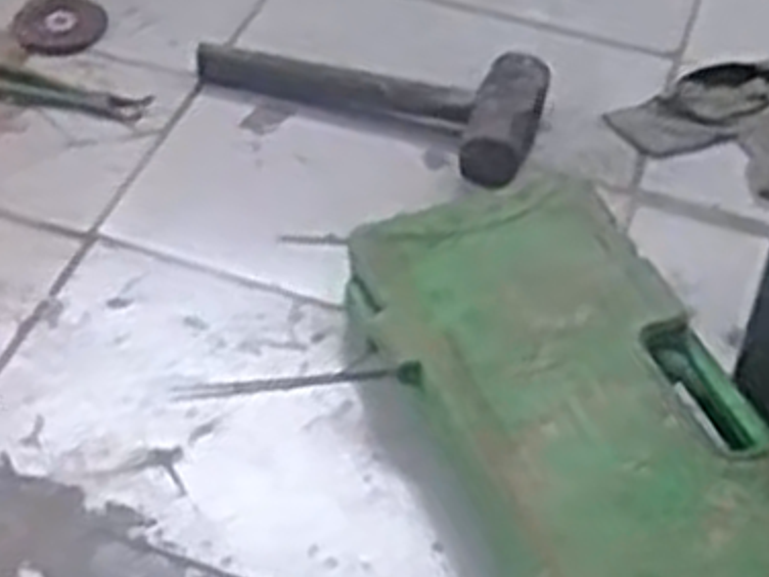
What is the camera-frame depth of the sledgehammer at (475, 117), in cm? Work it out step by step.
Opposite edges: (196, 73), (550, 84)
Physical size across the view ≈ 32.3 cm
Apparent size = √((550 - 196)² + (84 - 73)²) = 354 px
Focal length ≈ 1630 px
Depth = focal length · physical size / apparent size = 1630 · 32.3 / 354 = 148.7 cm
